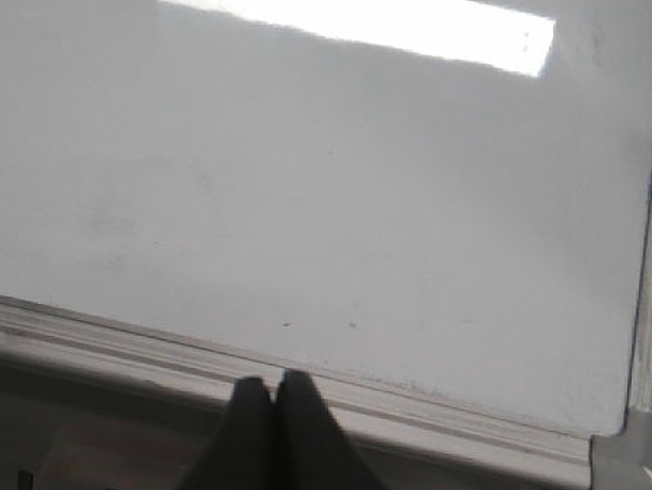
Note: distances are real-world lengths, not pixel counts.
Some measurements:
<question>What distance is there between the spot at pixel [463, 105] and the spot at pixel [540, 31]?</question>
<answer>0.041 meters</answer>
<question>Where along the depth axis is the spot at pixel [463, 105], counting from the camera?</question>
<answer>Roughly 0.261 meters from the viewpoint.</answer>
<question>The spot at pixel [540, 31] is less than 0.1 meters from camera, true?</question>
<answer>no</answer>
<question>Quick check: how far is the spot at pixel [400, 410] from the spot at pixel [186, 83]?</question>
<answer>roughly 0.134 meters</answer>
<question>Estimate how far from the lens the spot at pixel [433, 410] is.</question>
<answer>Maybe 0.237 meters.</answer>
